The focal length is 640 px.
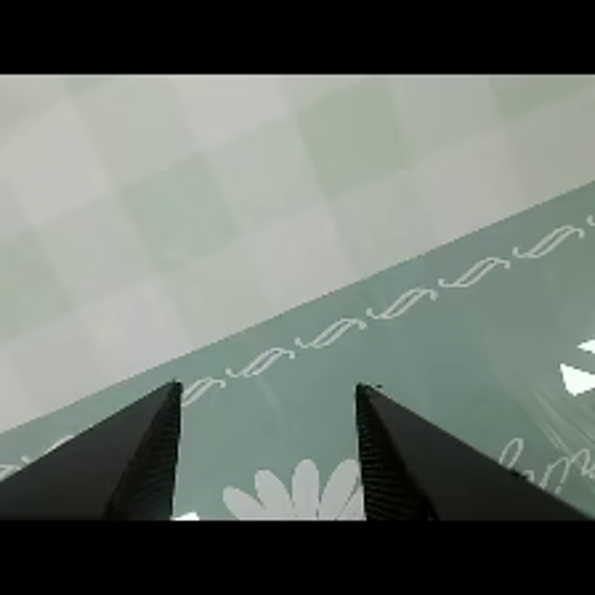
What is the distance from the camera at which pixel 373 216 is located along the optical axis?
0.900 feet

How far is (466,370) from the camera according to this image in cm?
30.3

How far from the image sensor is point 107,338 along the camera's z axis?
0.283 metres

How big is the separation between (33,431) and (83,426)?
23mm

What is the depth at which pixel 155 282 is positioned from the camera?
276 millimetres

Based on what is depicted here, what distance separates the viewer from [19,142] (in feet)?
0.826

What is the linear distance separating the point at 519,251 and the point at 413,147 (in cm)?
6.9

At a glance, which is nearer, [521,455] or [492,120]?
[492,120]

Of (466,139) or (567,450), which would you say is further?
(567,450)

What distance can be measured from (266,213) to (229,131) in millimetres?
37

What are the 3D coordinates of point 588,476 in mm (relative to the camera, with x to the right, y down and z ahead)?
(162, 88, 331)

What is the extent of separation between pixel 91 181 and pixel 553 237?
0.660 feet

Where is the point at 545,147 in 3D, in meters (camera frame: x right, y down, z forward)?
(0.114, -0.068, 0.271)

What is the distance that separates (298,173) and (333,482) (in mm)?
153

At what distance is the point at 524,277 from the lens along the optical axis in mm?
290

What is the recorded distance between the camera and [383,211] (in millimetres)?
274

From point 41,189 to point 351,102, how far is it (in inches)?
5.15

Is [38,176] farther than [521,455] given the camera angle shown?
No

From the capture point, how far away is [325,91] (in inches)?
10.06

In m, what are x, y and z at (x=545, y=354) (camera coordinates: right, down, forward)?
(0.128, 0.022, 0.304)

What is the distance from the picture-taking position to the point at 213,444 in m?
0.305
